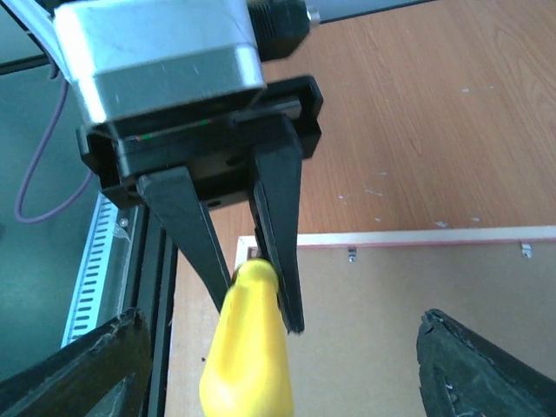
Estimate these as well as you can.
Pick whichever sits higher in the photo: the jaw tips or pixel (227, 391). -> the jaw tips
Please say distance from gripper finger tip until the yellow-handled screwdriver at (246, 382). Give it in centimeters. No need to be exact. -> 4cm
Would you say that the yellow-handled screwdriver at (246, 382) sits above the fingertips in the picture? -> no
